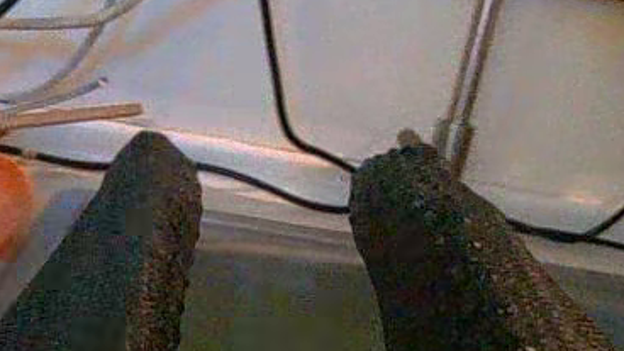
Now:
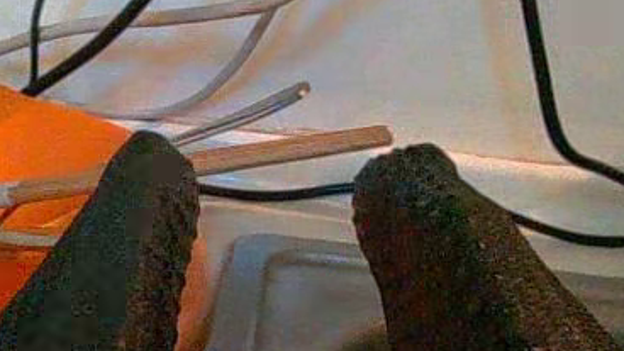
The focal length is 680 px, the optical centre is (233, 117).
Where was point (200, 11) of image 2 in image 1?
[46, 20]
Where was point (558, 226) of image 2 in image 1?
[301, 195]
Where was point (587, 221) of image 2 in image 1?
[321, 192]
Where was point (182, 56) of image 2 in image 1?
[32, 53]
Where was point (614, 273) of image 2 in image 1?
[331, 227]
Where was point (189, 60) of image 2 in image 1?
[38, 56]
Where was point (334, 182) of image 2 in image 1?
hidden
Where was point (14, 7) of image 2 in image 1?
out of view
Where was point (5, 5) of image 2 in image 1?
out of view
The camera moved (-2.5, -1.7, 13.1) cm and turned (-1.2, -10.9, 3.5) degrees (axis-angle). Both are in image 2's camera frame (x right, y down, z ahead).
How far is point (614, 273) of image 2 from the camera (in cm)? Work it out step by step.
Same point in image 1: (331, 227)
Lens distortion: small
Without the rotation = (331, 227) rotated by (1.2, 10.9, -3.5) degrees = (474, 207)
Shift in x = 474 - 614 = -140 px
Pixels from centre = 474 - 233 = 241 px
Depth = (focal length * move right - pixels from centre * move ahead) / shift = (680 * (-2.5) - 241 * 13.1) / (-140) = (-1700 - 3157.1) / (-140) = -4857.1 / (-140) = 34.7 cm
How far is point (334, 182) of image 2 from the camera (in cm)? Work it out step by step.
Same point in image 1: hidden, so can't triangulate
Estimated depth ~ 38.5 cm
